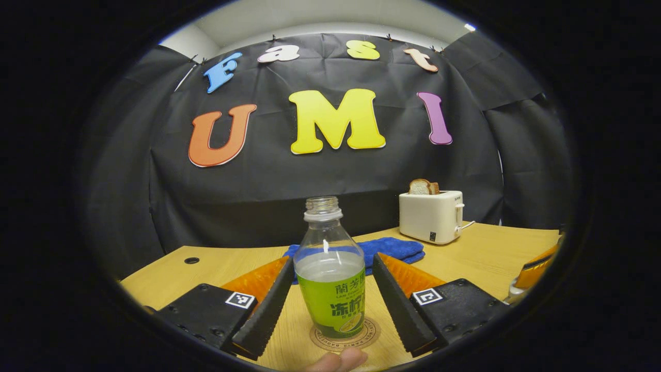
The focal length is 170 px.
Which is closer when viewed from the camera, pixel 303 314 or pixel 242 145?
pixel 303 314

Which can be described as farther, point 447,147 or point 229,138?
point 447,147

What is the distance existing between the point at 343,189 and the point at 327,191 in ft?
0.164

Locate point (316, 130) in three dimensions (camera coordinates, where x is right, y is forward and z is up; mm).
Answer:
(-45, 513, 224)

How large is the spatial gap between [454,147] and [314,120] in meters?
0.628

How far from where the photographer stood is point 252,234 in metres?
0.480

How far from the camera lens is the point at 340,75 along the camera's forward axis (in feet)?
1.735

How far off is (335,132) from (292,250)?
428 mm

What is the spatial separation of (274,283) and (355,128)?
0.543 meters

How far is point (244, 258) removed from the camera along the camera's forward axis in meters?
0.393

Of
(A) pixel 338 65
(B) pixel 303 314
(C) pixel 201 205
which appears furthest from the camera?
(A) pixel 338 65

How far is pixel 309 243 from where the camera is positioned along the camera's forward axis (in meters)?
0.122

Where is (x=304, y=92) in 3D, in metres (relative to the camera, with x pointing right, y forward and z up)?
(-0.097, 0.511, 0.414)

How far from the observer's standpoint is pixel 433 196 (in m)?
0.386

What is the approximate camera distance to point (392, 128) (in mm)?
541

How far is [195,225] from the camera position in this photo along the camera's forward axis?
0.441 m

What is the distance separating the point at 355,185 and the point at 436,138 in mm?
448

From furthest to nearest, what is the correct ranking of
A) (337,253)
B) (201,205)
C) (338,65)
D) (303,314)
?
(338,65)
(201,205)
(303,314)
(337,253)

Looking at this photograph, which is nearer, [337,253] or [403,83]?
[337,253]

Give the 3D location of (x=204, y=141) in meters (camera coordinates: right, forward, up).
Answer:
(-0.472, 0.462, 0.208)

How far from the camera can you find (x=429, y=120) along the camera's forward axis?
0.566 metres

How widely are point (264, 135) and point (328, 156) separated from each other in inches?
9.29

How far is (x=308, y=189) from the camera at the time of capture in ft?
1.624
